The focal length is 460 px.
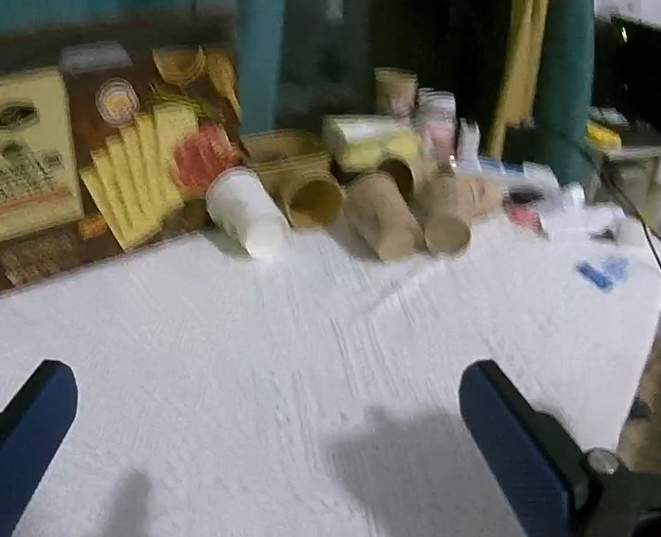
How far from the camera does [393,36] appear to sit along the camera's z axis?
126.0 cm

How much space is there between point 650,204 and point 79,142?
6.796 ft

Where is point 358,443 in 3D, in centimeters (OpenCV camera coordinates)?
(2.3, 12.6, 31.2)

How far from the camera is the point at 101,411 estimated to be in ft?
0.982

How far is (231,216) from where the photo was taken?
1.613 feet

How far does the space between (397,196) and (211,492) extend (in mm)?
376

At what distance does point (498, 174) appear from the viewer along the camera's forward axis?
707mm

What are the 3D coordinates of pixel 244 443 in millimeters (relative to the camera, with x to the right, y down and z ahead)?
(-57, 124, 300)

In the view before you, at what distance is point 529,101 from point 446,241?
0.826 m

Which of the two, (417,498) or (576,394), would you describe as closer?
(417,498)

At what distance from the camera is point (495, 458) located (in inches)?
3.68

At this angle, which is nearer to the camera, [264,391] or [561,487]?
[561,487]

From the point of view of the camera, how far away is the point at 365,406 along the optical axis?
13.45 inches

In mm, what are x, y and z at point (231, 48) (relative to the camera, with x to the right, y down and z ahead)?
(-104, -243, 453)

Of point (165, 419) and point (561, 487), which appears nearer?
point (561, 487)

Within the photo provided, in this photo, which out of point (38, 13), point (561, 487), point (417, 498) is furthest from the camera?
point (38, 13)

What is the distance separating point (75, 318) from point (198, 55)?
0.298 m

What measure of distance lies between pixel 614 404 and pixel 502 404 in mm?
354

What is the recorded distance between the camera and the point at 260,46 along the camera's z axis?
0.563 m

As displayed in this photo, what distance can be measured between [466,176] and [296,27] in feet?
3.411

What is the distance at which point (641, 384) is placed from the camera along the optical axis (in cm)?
37.3

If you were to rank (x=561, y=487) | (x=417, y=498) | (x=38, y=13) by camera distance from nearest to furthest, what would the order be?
(x=561, y=487), (x=417, y=498), (x=38, y=13)

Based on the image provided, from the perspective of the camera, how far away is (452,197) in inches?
20.64
